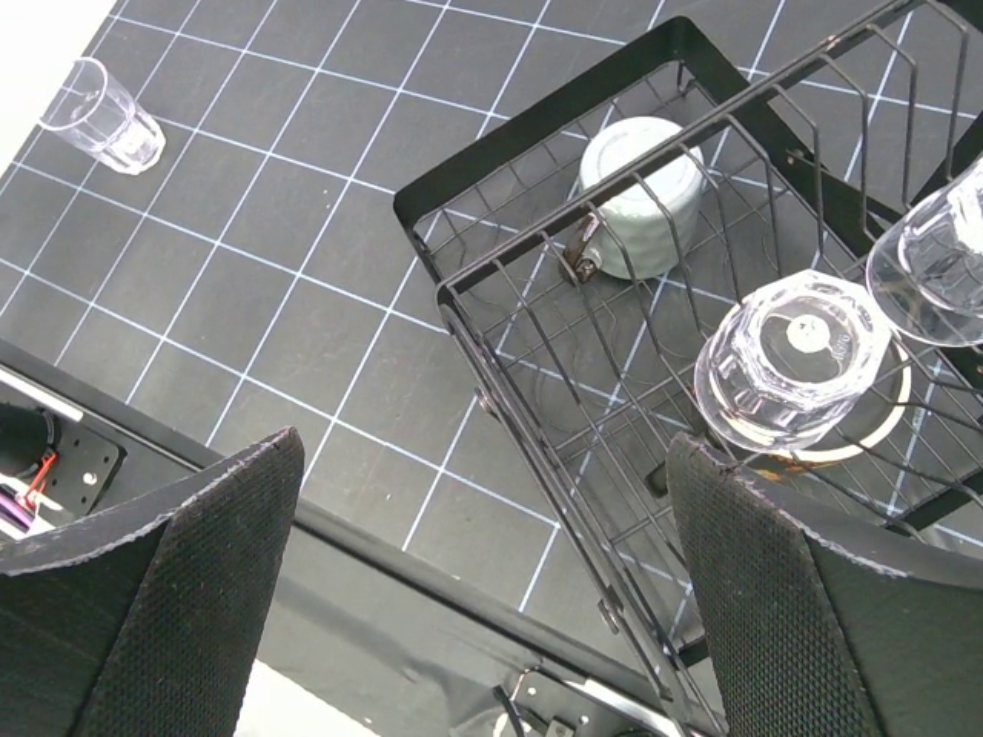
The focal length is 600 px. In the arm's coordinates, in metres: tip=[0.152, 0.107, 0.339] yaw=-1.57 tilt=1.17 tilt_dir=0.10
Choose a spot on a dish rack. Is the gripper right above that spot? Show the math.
Dish rack: at (561, 329)
Where the gripper would land: (539, 480)
Error right in the picture: about -0.014 m, after correcting for the viewing angle (in raw pixels, the point is right of the landing spot)
Error up in the picture: about 0.148 m
Picture right, in the arm's axes = (cos(yaw), sin(yaw)) = (cos(-1.57), sin(-1.57)) = (0.001, -1.000)
Picture up, in the arm's axes = (-sin(yaw), cos(yaw)) = (1.000, 0.001)
Move = error right * picture right + error up * picture up = -0.014 * (0.001, -1.000) + 0.148 * (1.000, 0.001) = (0.148, 0.014) m
New position = tip + move = (0.152, 0.107) + (0.148, 0.014) = (0.300, 0.121) m
Length of the move = sqrt(0.148^2 + 0.014^2) = 0.149 m
Lined up (within 0.02 m)? 0.149 >= 0.02, so no
